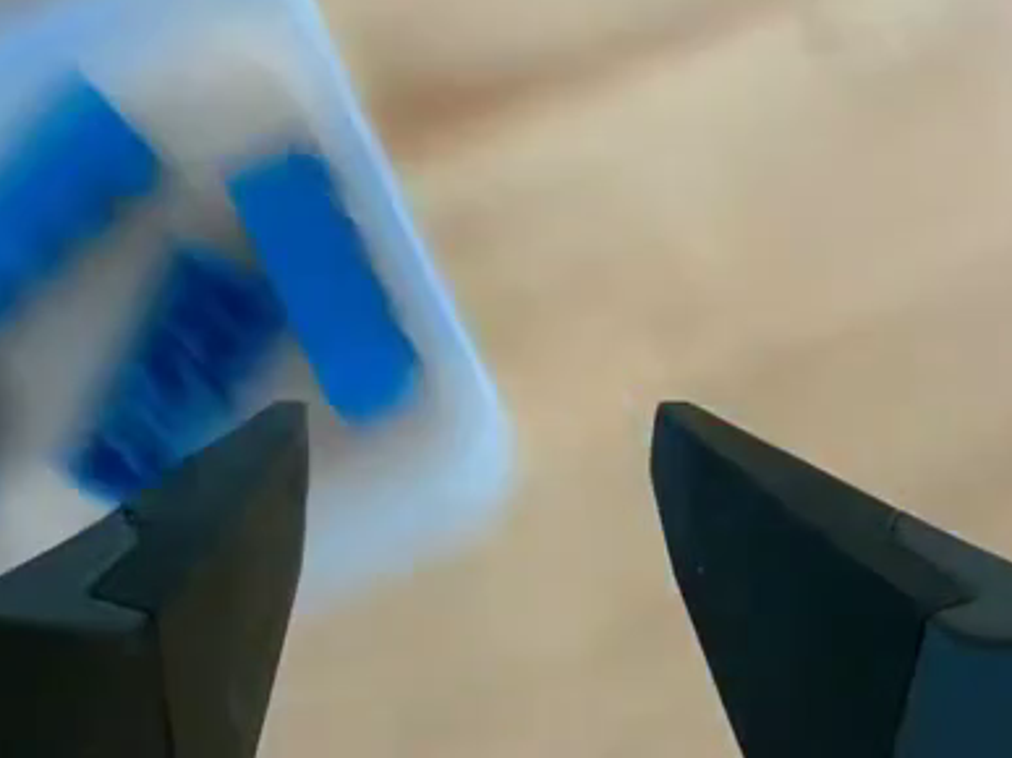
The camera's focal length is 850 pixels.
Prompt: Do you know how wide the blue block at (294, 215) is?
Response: 22 mm, roughly.

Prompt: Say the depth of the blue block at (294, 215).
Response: Looks like 191 mm.

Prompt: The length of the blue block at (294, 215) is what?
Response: 64 mm end to end.

